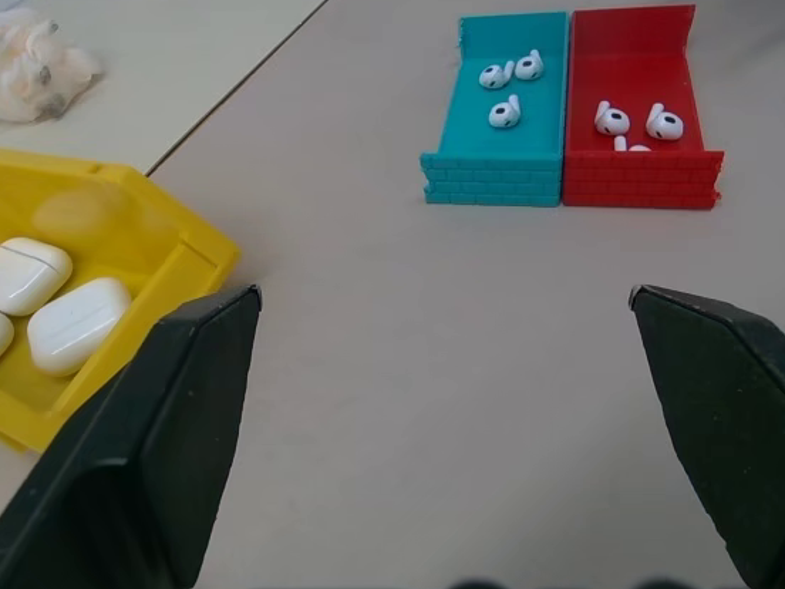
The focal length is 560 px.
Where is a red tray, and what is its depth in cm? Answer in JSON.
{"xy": [627, 53], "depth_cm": 35.5}
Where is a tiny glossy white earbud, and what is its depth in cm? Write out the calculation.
Position in the image: (663, 125)
Opposite edges: (648, 114), (679, 137)
Span in the image = sqrt((679 - 648)^2 + (137 - 114)^2) = 39 px
Actual span ≈ 2.0 cm
Depth = focal length * actual span / span in the image = 560 * 2.0 / 39 = 28.7 cm
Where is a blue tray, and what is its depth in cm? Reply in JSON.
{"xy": [488, 167], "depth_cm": 27.8}
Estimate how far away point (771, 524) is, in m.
0.067
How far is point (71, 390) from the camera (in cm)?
21.2
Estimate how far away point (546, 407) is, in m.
0.218
